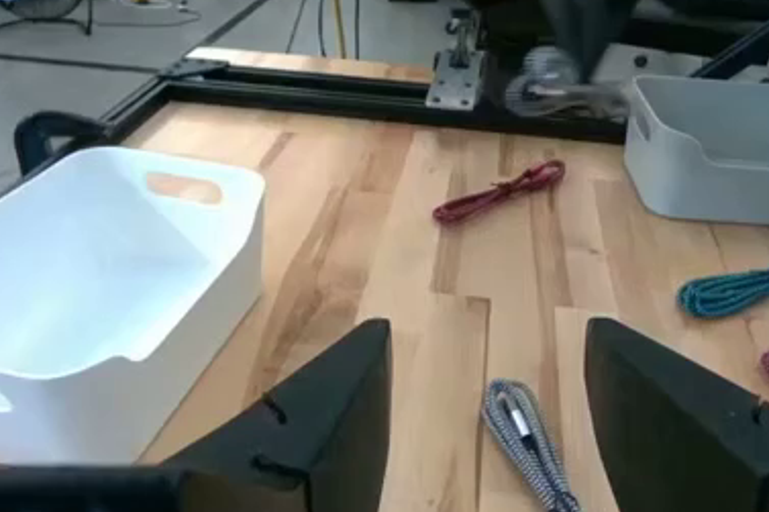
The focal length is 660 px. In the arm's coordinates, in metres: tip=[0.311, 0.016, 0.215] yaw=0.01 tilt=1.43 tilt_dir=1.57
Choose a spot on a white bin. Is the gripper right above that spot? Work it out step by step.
White bin: at (37, 333)
Spot straight below the gripper: below the picture
Offset right in the picture ≈ -0.241 m
Offset up in the picture ≈ 0.239 m
Picture right, in the arm's axes = (cos(yaw), sin(yaw)) = (cos(0.01), sin(0.01)) = (1.000, 0.010)
Picture up, in the arm's axes = (-sin(yaw), cos(yaw)) = (-0.010, 1.000)
Move = offset right × picture right + offset up × picture up = -0.241 × (1.000, 0.010) + 0.239 × (-0.010, 1.000) = (-0.243, 0.237) m
New position = tip + move = (0.311, 0.016) + (-0.243, 0.237) = (0.068, 0.253) m
Distance to move = √((-0.243)² + 0.237²) = 0.339 m
Lined up (within 0.02 m)? 0.339 ≥ 0.02, so no
